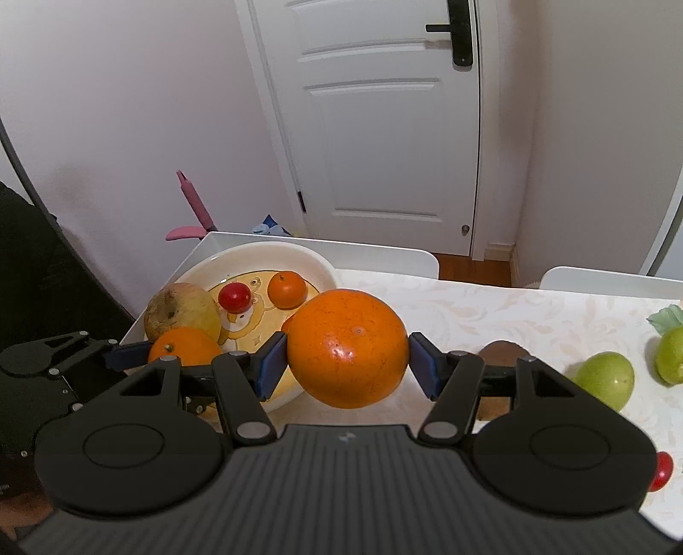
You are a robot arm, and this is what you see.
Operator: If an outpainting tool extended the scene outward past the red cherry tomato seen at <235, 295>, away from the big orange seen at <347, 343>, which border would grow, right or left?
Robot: Left.
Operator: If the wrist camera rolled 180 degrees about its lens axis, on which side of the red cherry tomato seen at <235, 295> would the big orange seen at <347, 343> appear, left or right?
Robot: Left.
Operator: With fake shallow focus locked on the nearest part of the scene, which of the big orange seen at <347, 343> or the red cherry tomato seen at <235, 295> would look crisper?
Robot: The big orange.
